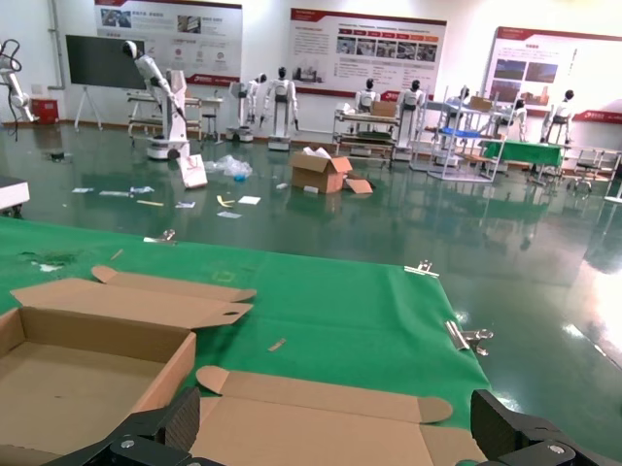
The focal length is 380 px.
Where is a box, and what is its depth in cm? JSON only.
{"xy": [316, 172], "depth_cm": 443.6}
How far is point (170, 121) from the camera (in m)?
5.400
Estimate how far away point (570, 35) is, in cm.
599.0
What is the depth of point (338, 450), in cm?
38.9
